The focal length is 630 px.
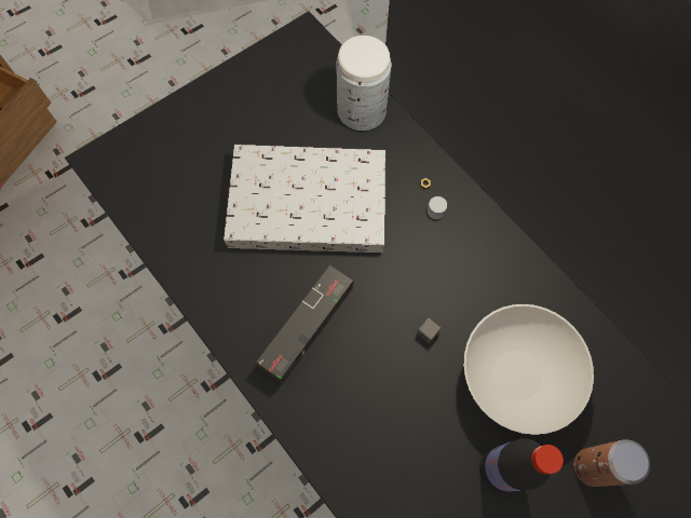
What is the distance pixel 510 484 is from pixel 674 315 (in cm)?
64.3

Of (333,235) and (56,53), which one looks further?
(56,53)

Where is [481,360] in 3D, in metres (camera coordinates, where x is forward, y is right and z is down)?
(0.928, 0.203, 0.153)

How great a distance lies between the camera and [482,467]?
86.8 cm

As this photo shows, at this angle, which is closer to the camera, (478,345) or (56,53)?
(478,345)

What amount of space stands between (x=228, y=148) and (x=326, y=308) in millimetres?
342

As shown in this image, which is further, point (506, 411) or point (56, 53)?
point (56, 53)

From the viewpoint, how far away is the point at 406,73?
4.866 feet

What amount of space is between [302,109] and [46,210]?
96.8cm

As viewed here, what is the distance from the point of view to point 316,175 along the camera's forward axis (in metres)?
1.017

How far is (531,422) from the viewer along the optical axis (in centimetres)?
88.2

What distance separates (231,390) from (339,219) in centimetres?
73.5

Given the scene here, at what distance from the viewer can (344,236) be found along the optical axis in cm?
97.8

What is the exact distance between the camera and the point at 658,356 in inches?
52.34

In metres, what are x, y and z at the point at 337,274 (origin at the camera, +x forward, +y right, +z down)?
(0.952, -0.012, 0.024)

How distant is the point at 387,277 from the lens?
99.0 cm

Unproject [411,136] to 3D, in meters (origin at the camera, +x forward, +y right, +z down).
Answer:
(1.084, 0.116, -0.213)

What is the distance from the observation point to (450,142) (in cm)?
151.0

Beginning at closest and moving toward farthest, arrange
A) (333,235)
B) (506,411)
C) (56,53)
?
1. (506,411)
2. (333,235)
3. (56,53)

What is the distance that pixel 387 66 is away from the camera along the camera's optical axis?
958mm

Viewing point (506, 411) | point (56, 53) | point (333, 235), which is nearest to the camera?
point (506, 411)

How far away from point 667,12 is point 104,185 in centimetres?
88.0

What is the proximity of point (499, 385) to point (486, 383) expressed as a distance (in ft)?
0.067
